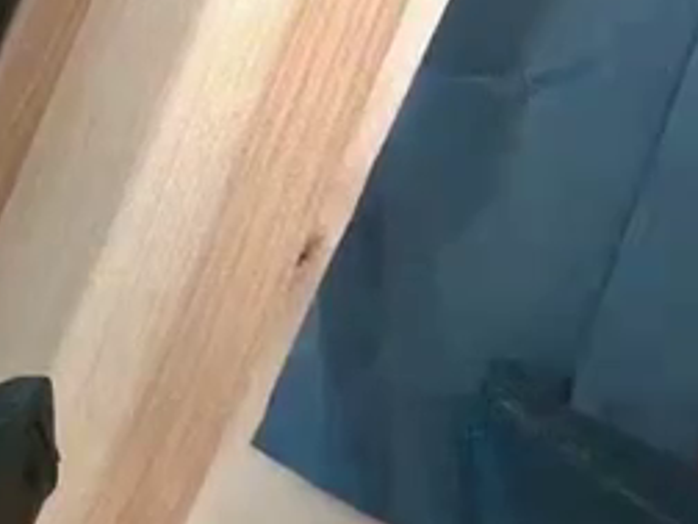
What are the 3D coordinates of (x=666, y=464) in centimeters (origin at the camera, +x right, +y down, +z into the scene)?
(2.7, 1.8, 8.6)

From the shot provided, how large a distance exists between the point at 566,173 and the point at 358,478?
0.043m

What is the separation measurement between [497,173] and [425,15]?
0.070 feet

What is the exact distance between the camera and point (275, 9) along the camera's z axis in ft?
0.373

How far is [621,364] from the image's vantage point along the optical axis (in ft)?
0.342

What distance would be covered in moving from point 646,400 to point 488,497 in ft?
0.065

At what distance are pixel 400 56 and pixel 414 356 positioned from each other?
0.036m

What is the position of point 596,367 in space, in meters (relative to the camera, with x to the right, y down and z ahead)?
(0.026, 0.012, 0.105)

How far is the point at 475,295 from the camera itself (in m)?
0.109

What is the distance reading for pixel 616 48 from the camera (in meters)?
0.108

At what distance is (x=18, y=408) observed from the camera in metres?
0.089

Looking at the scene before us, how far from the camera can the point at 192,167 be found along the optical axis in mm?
114

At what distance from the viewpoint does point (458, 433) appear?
108 mm

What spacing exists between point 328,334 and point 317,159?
22 millimetres

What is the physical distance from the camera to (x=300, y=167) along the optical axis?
112 millimetres

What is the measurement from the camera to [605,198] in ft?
0.351

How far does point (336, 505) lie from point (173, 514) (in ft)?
0.068

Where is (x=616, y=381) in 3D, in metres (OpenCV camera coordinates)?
(0.028, 0.013, 0.104)
